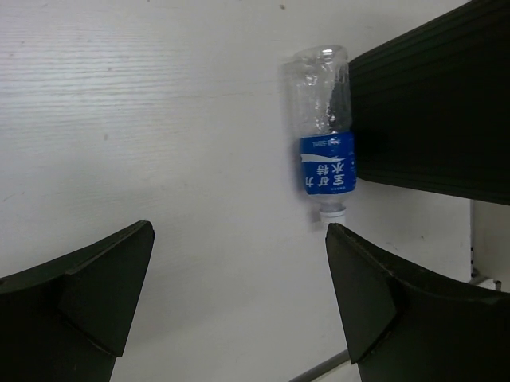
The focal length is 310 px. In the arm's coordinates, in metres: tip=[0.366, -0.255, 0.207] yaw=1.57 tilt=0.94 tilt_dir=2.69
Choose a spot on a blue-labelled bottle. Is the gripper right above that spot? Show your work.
Blue-labelled bottle: pixel (326, 151)
Where the gripper would land: (148, 199)
Error right in the image ~ 0.179 m
Error up in the image ~ 0.050 m
Image right, in the arm's axes = (cos(yaw), sin(yaw)) = (cos(1.57), sin(1.57)) = (0.001, 1.000)
Image up, in the arm's axes = (-sin(yaw), cos(yaw)) = (-1.000, 0.001)
Move = error right * image right + error up * image up = 0.179 * (0.001, 1.000) + 0.050 * (-1.000, 0.001) = (-0.050, 0.179) m
Goal = tip + move = (0.366, -0.255) + (-0.050, 0.179) = (0.316, -0.076) m
Distance to move = sqrt((-0.050)**2 + 0.179**2) = 0.186 m
Lined up (within 0.02 m)? 0.186 >= 0.02, so no
